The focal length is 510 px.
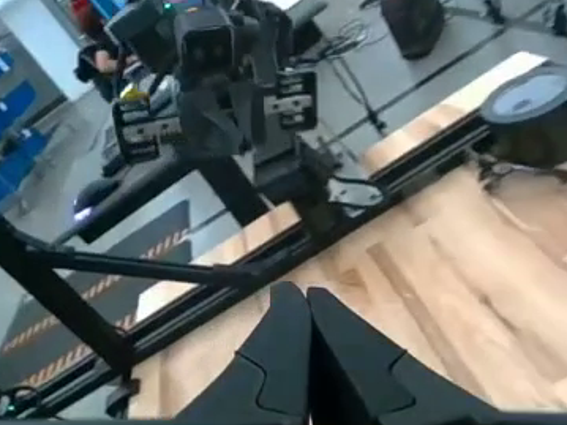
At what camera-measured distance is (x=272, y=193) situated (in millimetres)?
680

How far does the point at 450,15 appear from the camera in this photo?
3.28 m

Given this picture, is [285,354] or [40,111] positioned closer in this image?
[285,354]

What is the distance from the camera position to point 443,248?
0.60 m

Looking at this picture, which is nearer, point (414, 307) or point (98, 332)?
point (414, 307)

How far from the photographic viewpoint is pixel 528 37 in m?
2.70

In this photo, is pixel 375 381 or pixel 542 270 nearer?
pixel 375 381

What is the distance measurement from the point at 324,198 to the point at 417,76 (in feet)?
7.87

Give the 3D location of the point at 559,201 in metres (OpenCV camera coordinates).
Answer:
(0.298, -0.012, 0.563)

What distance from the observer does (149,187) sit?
44.61 inches

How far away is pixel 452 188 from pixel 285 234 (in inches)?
9.87

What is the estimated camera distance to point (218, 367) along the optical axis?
2.158 feet

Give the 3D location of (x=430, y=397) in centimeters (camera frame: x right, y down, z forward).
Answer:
(1.8, 2.3, 6.3)

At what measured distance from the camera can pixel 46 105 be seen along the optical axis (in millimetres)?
4680

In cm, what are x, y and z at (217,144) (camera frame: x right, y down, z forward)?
(-5.6, -5.6, 42.9)

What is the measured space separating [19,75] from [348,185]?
4678mm

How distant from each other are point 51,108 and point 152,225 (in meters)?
2.33

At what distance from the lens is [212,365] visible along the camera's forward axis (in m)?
0.67

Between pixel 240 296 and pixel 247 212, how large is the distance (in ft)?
0.95

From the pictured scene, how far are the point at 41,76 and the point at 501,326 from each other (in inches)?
196.10

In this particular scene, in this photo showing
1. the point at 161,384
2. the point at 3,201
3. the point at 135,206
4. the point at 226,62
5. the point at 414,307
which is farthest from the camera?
the point at 3,201

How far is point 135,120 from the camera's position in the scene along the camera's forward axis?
42.8 centimetres

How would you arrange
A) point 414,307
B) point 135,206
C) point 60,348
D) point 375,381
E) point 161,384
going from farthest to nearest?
1. point 60,348
2. point 135,206
3. point 161,384
4. point 414,307
5. point 375,381
